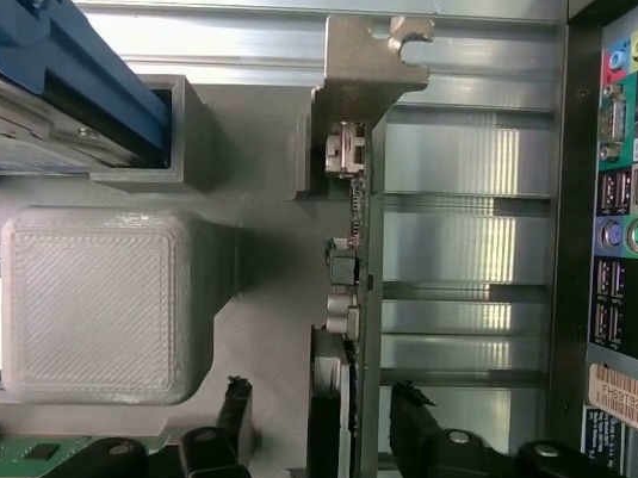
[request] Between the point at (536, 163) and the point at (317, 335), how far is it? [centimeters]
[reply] 13.8 cm
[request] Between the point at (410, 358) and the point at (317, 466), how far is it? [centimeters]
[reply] 9.4 cm
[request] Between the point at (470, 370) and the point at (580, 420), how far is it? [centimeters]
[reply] 4.9 cm
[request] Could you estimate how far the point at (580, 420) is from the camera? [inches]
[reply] 8.0 in
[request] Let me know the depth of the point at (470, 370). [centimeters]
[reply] 21.7 cm
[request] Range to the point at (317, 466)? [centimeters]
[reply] 13.3 cm
